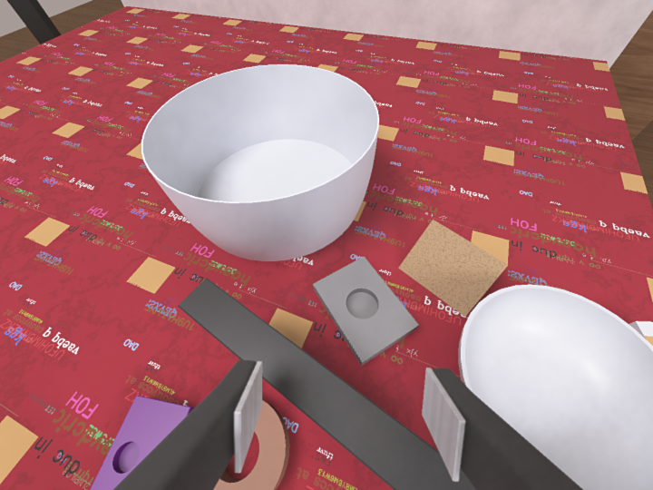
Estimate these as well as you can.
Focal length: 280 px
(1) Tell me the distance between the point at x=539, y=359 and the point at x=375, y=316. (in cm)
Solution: 13cm
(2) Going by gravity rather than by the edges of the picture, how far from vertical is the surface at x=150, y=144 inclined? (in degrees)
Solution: 0°
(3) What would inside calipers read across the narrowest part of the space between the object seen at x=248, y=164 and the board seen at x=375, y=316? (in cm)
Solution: 3cm
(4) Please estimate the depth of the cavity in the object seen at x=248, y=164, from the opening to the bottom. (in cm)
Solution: 9cm
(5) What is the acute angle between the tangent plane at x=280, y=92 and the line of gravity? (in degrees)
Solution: 2°
